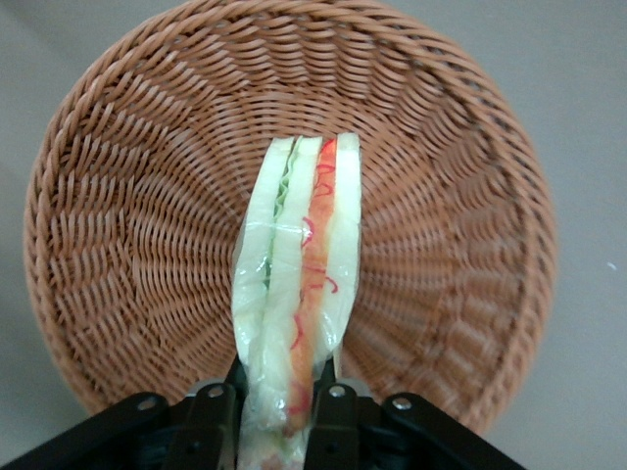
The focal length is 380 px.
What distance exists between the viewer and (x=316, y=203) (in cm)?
15.7

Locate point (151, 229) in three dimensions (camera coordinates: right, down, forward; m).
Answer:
(-0.109, -0.007, 0.252)

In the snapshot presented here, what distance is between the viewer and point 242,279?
0.146m

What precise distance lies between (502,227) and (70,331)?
0.258 metres

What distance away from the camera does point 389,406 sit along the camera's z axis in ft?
0.358

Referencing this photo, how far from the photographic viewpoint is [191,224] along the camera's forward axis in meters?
0.250

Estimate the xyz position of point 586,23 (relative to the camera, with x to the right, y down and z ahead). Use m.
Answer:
(0.160, -0.129, 0.225)

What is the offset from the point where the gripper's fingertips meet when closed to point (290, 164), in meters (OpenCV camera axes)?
(0.001, -0.086, 0.005)

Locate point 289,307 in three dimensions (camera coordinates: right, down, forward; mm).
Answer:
(-10, 25, 139)

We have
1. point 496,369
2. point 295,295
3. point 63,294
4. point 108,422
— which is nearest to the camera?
point 108,422

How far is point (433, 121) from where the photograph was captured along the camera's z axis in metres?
0.210

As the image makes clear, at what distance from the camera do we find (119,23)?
0.245 m

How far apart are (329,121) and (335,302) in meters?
0.130

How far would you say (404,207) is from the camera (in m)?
0.233

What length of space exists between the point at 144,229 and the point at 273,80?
0.128 meters

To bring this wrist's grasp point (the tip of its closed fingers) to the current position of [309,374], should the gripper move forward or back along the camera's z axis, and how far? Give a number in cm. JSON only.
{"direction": "back", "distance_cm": 3.3}

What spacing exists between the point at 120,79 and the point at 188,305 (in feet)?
0.467

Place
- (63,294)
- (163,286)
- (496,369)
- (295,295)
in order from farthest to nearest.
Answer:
1. (163,286)
2. (63,294)
3. (496,369)
4. (295,295)

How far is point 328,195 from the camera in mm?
159

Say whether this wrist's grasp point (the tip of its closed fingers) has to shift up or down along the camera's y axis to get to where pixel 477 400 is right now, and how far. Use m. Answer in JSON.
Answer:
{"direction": "down", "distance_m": 0.037}

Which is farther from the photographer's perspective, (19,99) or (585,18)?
(19,99)

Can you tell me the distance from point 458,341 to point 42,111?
0.313 m

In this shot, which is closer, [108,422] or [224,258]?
[108,422]

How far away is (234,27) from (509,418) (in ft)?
1.001

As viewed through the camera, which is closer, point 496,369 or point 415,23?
point 415,23

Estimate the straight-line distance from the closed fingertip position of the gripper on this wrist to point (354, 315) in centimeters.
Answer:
9.3

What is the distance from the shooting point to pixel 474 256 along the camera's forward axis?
0.226 meters
